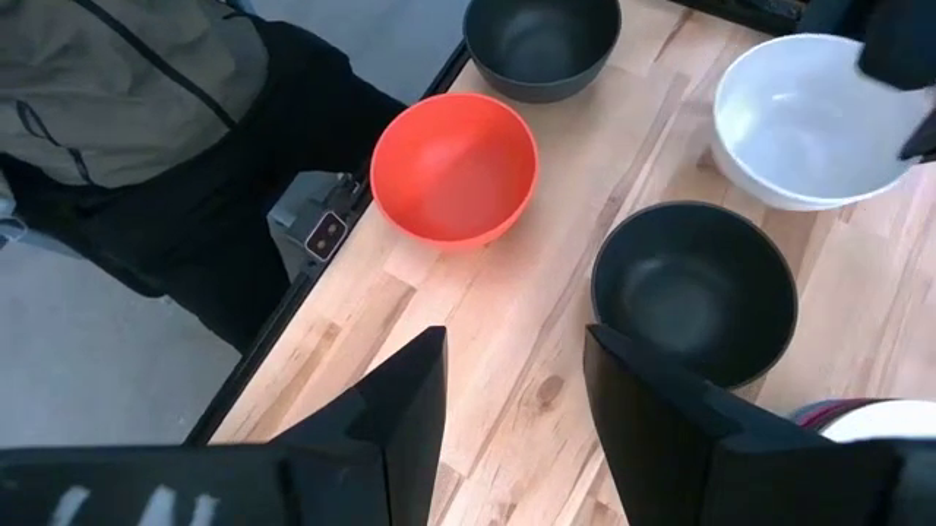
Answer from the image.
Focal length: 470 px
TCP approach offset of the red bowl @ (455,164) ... 37.7 centimetres
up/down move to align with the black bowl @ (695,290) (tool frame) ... down: 10.9 centimetres
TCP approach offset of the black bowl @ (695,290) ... 27.8 centimetres
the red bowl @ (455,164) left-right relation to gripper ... left
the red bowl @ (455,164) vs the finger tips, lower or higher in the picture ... higher
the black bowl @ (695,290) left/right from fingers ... right: 17.7 centimetres
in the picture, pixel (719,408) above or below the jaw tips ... below
